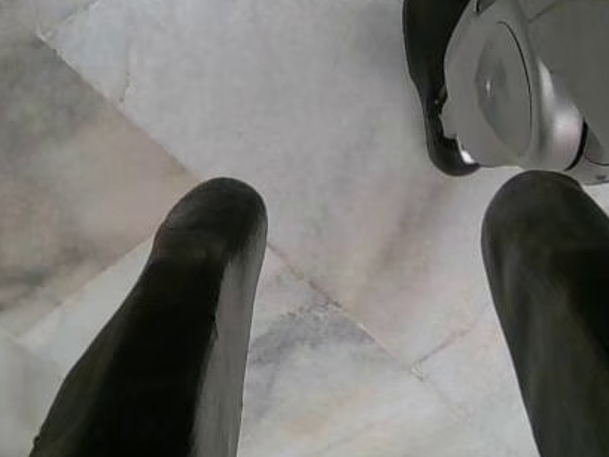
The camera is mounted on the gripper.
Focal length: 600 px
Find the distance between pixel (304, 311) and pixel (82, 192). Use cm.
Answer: 25 cm
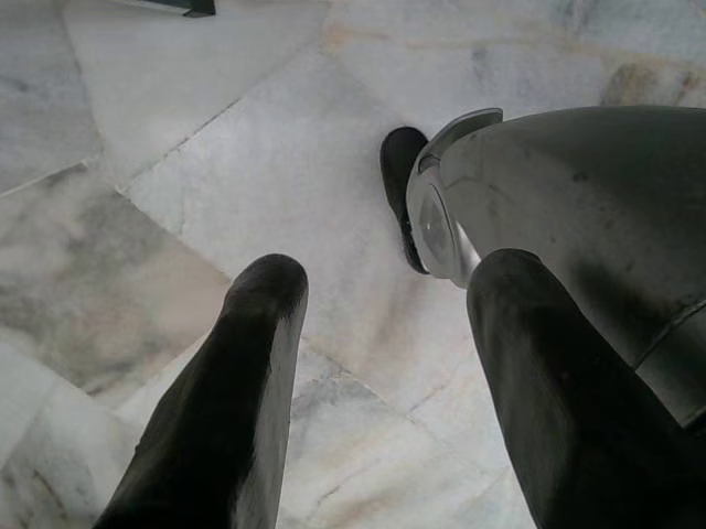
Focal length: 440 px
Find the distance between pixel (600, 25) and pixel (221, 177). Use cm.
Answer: 48 cm
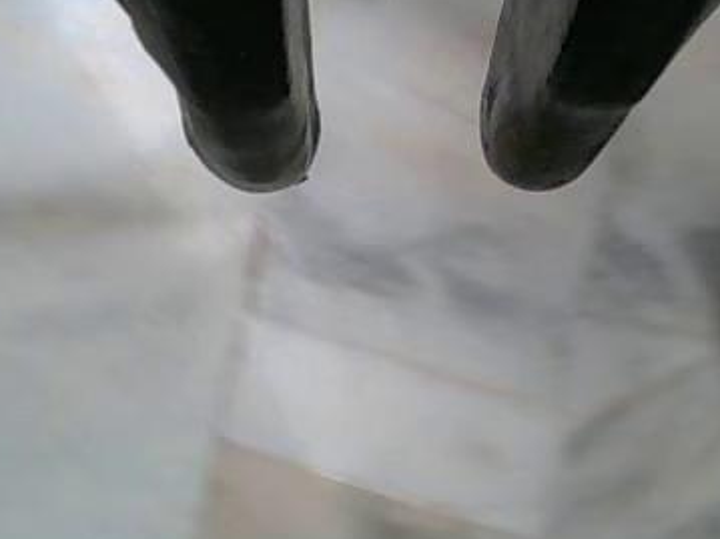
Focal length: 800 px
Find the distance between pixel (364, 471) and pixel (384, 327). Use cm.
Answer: 12 cm
